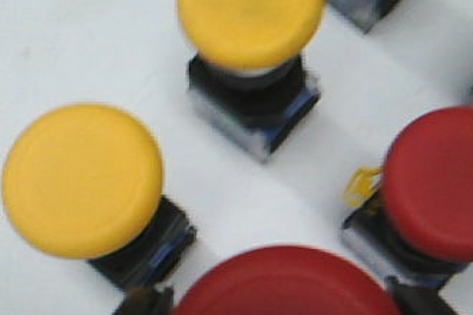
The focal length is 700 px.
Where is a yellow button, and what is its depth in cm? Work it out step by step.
Position in the image: (82, 179)
Endpoints: (2, 181), (161, 181)
Size in pixels = 161 - 2 = 159 px
True size ≈ 3.8 cm
Depth = focal length · true size / size in pixels = 700 · 3.8 / 159 = 16.7 cm
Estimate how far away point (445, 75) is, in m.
0.259
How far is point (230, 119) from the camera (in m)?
0.230
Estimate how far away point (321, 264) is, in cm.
10.3
